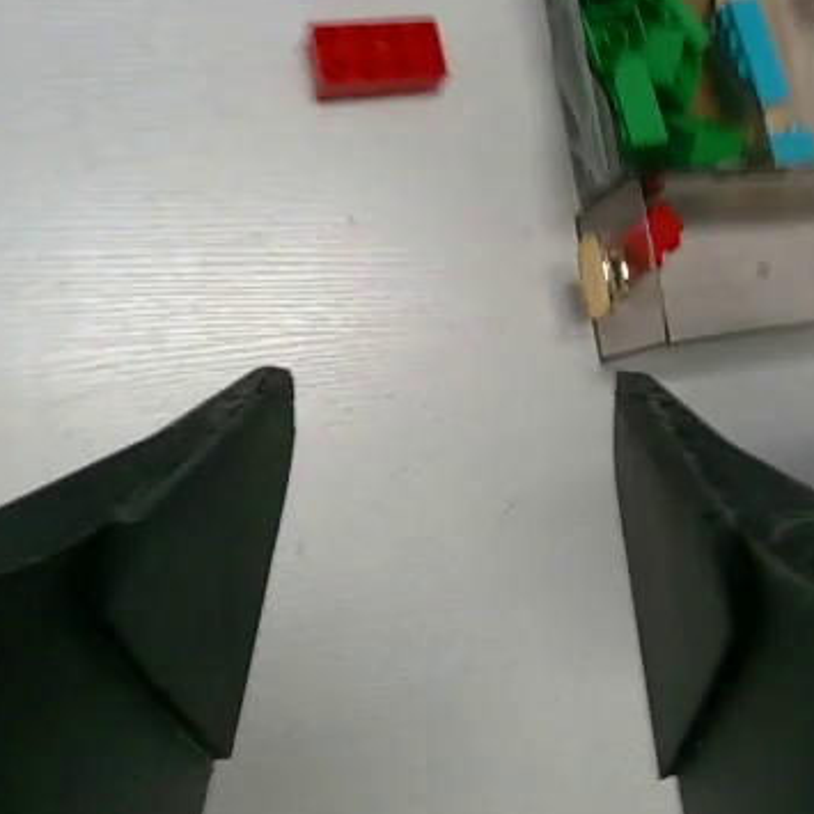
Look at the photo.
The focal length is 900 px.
Q: Width of the red lego near (x=358, y=56) please. Measure in centimeters. A rough figure will do.
A: 3
Q: How far into the scene is the red lego near (x=358, y=56), counting from the camera, in centimeters? A rough figure will do.
A: 42
Q: Sanity check: how long is the red lego near (x=358, y=56) really, in centimeters? A rough figure will do.
A: 6
